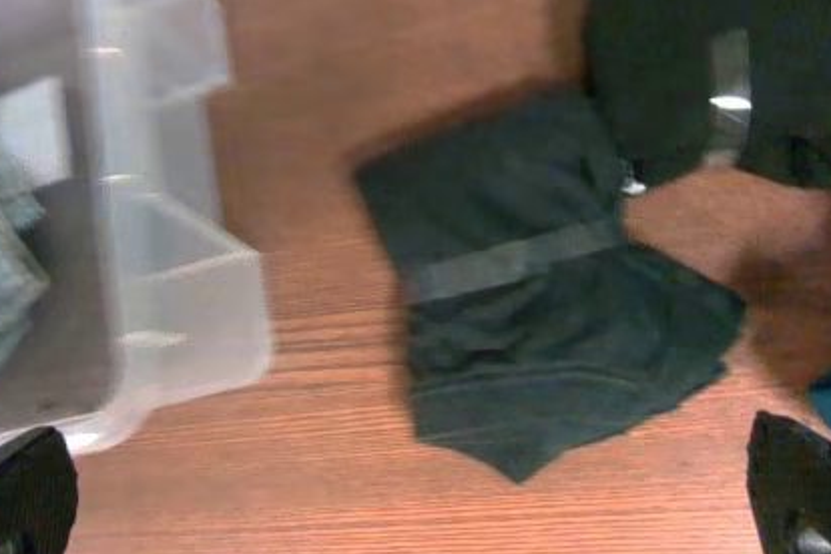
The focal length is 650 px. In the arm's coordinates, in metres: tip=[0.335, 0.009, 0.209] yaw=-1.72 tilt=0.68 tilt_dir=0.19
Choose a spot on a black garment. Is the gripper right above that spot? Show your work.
Black garment: at (573, 330)
Where the gripper would land: (499, 397)
Error right in the picture ~ 0.030 m
Error up in the picture ~ 0.028 m
Picture right, in the arm's axes = (cos(yaw), sin(yaw)) = (cos(-1.72), sin(-1.72)) = (-0.149, -0.989)
Picture up, in the arm's axes = (-sin(yaw), cos(yaw)) = (0.989, -0.149)
Move = error right * picture right + error up * picture up = 0.030 * (-0.149, -0.989) + 0.028 * (0.989, -0.149) = (0.023, -0.034) m
New position = tip + move = (0.335, 0.009) + (0.023, -0.034) = (0.358, -0.025) m
Distance to move = sqrt(0.023**2 + (-0.034)**2) = 0.041 m
Lined up (within 0.02 m)? 0.041 >= 0.02, so no
